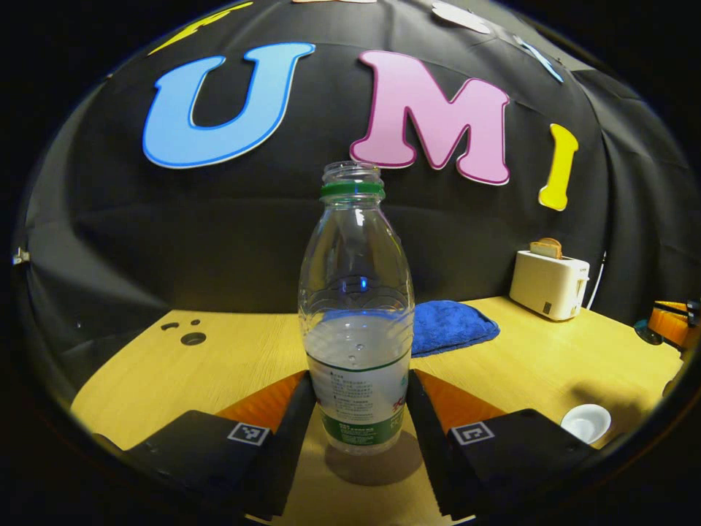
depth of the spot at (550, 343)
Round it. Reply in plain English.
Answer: Close to 31 cm.
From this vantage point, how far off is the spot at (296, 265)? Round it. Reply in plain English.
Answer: 42 cm, roughly.
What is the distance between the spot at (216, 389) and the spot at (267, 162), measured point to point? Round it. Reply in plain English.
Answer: 39 cm
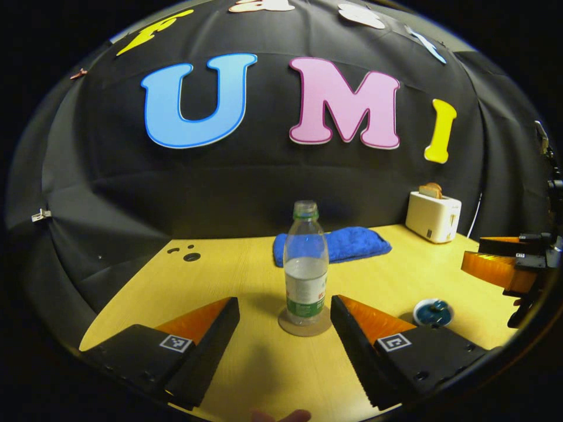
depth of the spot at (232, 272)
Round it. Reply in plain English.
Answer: Close to 43 cm.
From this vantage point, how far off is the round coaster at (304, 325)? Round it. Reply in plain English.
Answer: 25 cm, roughly.
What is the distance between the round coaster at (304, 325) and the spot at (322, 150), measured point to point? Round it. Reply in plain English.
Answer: 46 cm
